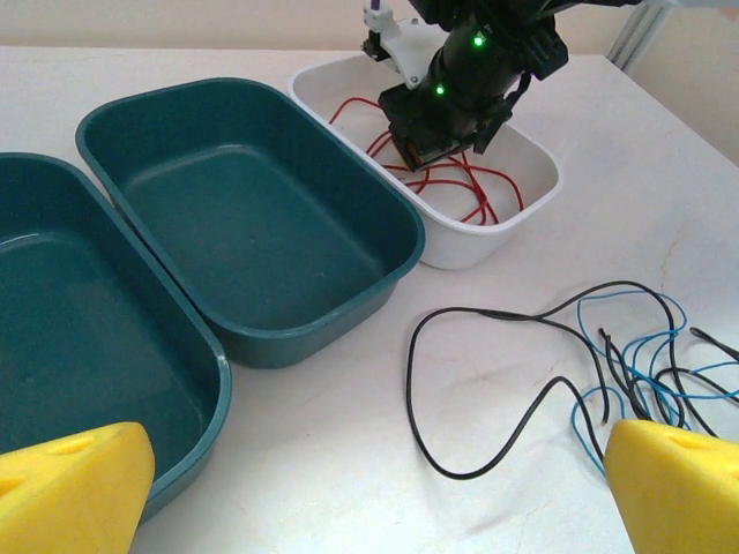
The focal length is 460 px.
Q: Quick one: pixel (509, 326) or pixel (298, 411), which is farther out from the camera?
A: pixel (509, 326)
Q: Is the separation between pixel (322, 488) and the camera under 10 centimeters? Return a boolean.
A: false
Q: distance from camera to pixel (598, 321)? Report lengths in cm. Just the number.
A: 37.9
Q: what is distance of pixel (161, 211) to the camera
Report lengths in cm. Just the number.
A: 35.8
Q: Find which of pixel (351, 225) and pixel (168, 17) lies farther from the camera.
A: pixel (168, 17)
